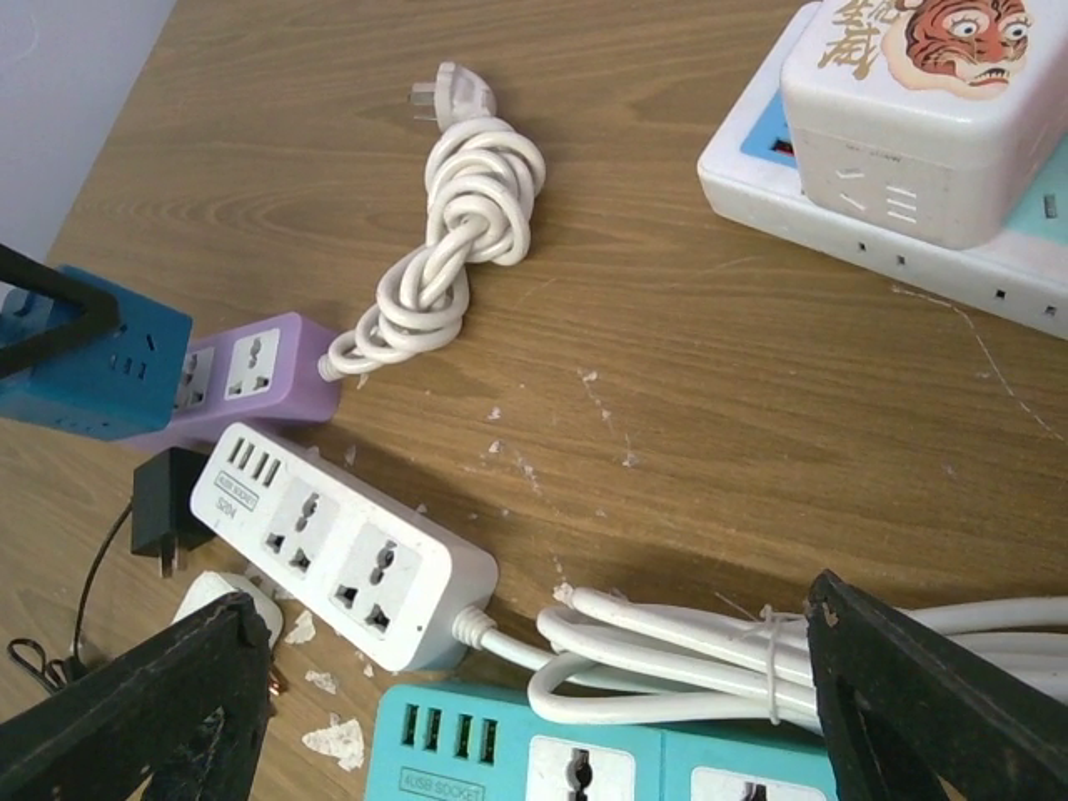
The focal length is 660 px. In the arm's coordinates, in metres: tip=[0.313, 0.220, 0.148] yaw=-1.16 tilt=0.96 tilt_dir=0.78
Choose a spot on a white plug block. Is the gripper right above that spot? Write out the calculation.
White plug block: at (369, 563)
Where the gripper would land: (712, 654)
Error right in the picture ≈ -0.128 m
Error up in the picture ≈ 0.036 m
Picture right, in the arm's axes = (cos(yaw), sin(yaw)) = (cos(-1.16), sin(-1.16)) = (0.399, -0.917)
Picture up, in the arm's axes = (-sin(yaw), cos(yaw)) = (0.917, 0.399)
Move = error right × picture right + error up × picture up = -0.128 × (0.399, -0.917) + 0.036 × (0.917, 0.399) = (-0.018, 0.132) m
Goal = tip + move = (0.313, 0.220) + (-0.018, 0.132) = (0.295, 0.352) m
Distance to move = √((-0.018)² + 0.132²) = 0.133 m
Lined up (within 0.02 m)? 0.133 ≥ 0.02, so no
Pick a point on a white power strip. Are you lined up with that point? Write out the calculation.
White power strip: at (1013, 276)
Where the gripper would land: (712, 654)
Error right in the picture ≈ 0.093 m
Error up in the picture ≈ 0.094 m
Picture right, in the arm's axes = (cos(yaw), sin(yaw)) = (cos(-1.16), sin(-1.16)) = (0.399, -0.917)
Picture up, in the arm's axes = (-sin(yaw), cos(yaw)) = (0.917, 0.399)
Move = error right × picture right + error up × picture up = 0.093 × (0.399, -0.917) + 0.094 × (0.917, 0.399) = (0.123, -0.048) m
Goal = tip + move = (0.313, 0.220) + (0.123, -0.048) = (0.436, 0.172) m
Distance to move = √(0.123² + (-0.048)²) = 0.132 m
Lined up (within 0.02 m)? 0.132 ≥ 0.02, so no
